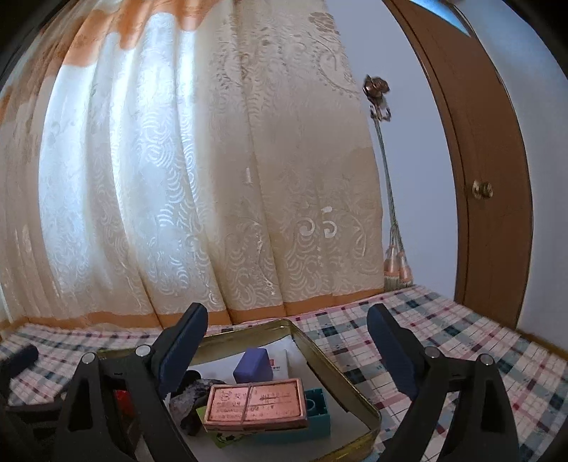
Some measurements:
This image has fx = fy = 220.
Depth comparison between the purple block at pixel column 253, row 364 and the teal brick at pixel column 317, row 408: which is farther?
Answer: the purple block
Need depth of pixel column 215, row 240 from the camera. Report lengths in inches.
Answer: 13.8 inches
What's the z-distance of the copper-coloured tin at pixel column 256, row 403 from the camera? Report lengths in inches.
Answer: 5.0 inches
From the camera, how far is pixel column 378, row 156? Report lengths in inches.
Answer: 16.2 inches
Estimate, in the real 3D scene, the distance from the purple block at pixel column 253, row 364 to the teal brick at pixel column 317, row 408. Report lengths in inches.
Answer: 2.6 inches
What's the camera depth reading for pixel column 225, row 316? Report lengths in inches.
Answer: 14.6 inches
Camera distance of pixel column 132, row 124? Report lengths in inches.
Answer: 10.7 inches
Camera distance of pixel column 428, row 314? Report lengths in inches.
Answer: 11.7 inches
